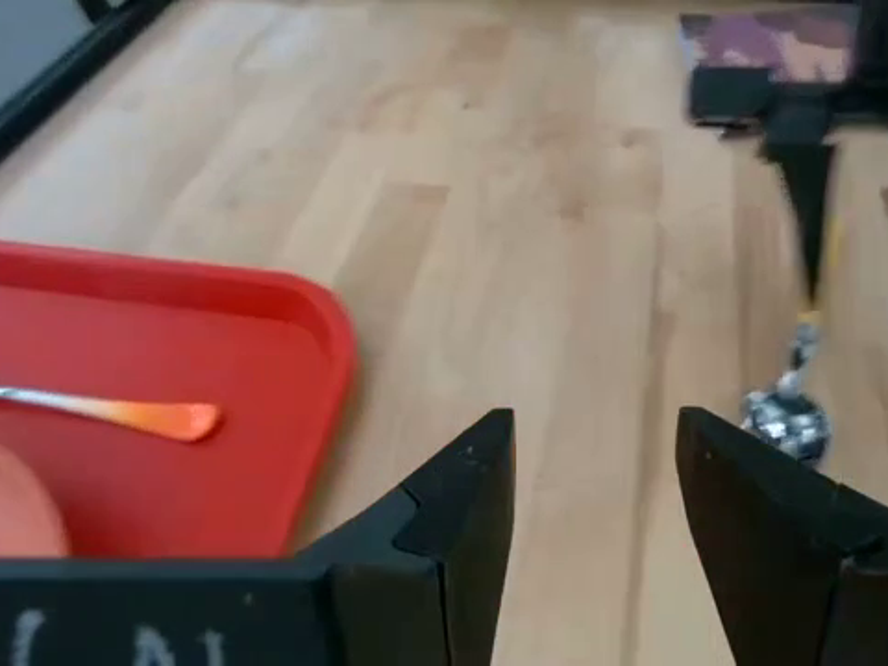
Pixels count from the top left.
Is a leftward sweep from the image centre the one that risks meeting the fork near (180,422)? yes
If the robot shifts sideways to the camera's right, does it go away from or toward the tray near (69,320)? away from
